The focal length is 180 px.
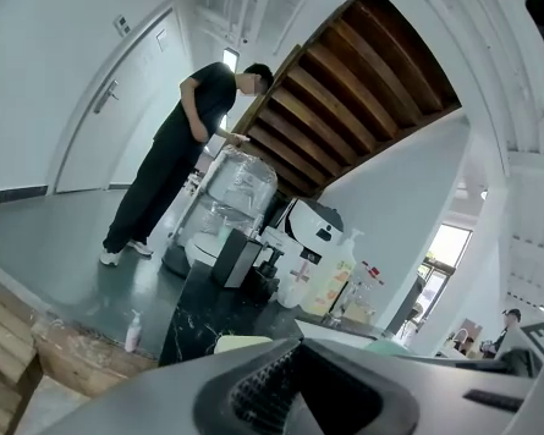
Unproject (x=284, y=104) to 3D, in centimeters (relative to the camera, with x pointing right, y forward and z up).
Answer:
(9.3, 172.6, 111.3)

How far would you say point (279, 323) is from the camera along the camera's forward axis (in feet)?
1.198

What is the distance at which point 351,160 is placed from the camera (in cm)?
200.6

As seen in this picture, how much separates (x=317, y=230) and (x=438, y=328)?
149.8 centimetres

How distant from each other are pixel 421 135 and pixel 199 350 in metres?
2.205

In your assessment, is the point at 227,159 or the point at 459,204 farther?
the point at 459,204

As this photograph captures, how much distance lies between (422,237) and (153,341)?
168.2 centimetres

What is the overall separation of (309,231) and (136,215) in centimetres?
124.6

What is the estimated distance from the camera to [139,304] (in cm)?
82.6

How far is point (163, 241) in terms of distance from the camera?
1.743 metres

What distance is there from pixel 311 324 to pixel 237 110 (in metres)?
4.368

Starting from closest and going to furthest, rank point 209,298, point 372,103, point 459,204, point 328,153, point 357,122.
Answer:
point 209,298
point 372,103
point 357,122
point 328,153
point 459,204

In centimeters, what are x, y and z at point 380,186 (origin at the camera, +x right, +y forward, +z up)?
(101.6, 158.3, 32.9)

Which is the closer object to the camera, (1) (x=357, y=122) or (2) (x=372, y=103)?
(2) (x=372, y=103)

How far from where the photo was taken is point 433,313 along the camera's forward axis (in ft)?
3.914

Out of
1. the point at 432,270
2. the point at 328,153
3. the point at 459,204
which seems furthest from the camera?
the point at 432,270

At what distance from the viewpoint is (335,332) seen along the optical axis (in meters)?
0.464

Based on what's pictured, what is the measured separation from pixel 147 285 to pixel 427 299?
4.903 meters

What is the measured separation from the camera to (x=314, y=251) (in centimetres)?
152.4

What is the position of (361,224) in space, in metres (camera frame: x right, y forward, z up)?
(0.810, 1.566, -0.043)

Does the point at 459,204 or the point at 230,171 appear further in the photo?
the point at 459,204

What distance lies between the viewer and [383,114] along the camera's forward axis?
150.3 centimetres

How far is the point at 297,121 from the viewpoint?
1.887 m
